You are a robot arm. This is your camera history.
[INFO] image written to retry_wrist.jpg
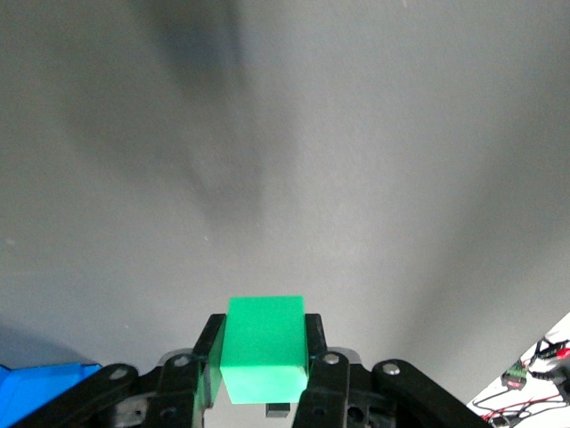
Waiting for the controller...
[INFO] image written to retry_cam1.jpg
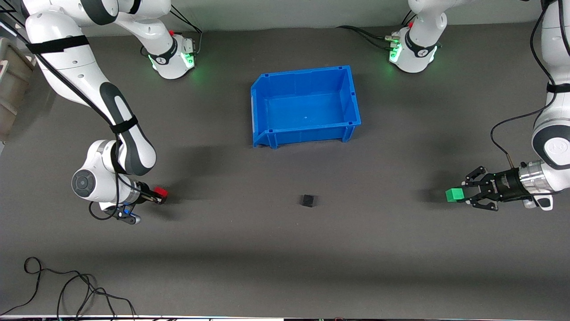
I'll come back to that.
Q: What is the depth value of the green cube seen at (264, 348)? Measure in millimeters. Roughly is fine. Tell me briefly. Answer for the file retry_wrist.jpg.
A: I'd estimate 134mm.
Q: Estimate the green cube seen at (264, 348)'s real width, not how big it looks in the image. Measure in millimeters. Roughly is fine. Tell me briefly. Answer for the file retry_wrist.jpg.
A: Probably around 34mm.
